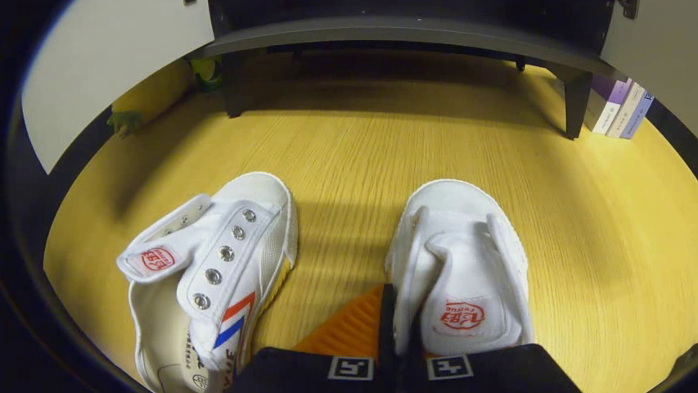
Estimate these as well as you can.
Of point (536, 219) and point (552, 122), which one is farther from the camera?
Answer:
point (552, 122)
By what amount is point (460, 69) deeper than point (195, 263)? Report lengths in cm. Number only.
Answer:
26.0
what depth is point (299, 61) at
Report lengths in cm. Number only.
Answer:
45.7
